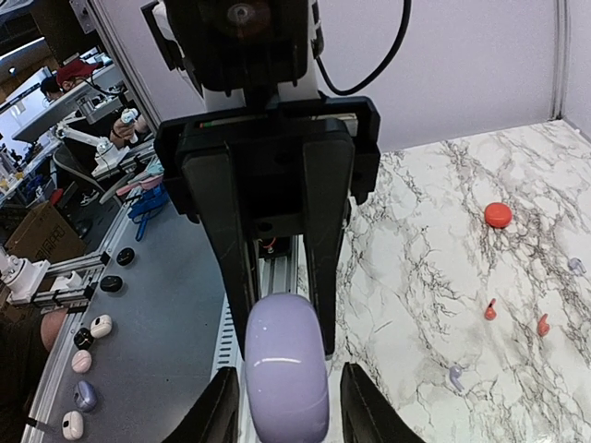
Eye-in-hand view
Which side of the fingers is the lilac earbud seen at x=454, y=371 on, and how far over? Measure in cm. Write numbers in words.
twenty centimetres right

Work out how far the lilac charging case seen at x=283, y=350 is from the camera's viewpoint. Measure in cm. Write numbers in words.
seven centimetres

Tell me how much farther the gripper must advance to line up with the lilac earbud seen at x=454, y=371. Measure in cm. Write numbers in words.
fourteen centimetres

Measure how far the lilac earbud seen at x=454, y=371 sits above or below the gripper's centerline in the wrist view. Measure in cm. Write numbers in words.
twenty-two centimetres down

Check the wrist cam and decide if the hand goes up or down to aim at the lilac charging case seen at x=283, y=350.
up

